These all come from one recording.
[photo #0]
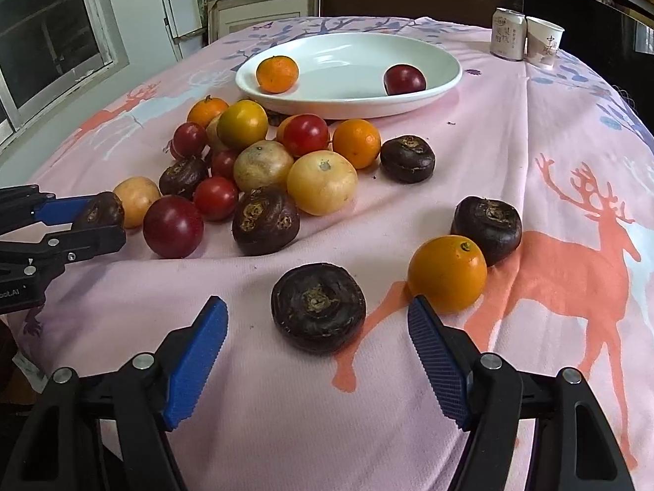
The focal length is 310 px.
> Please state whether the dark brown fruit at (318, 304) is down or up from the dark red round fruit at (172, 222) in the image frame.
down
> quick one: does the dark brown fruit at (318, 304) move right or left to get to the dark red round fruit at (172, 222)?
left
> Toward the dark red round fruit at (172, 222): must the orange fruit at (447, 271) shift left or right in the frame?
left
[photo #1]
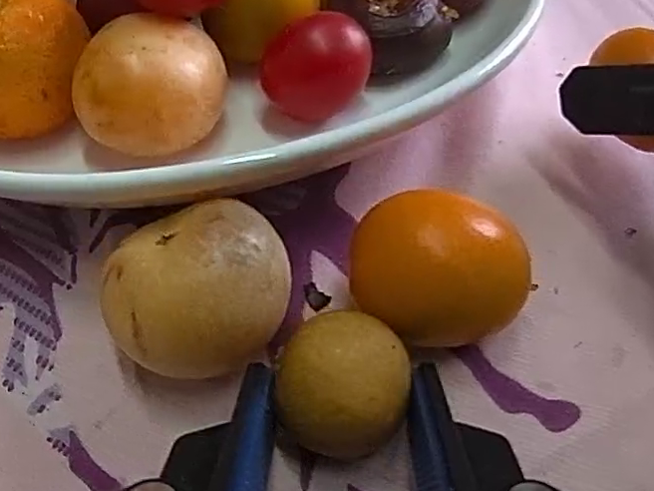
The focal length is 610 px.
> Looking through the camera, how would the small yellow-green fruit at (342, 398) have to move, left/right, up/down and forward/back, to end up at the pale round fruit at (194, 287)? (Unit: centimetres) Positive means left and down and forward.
2.8, -2.0, 0.4
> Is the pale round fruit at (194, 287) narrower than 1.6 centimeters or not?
no
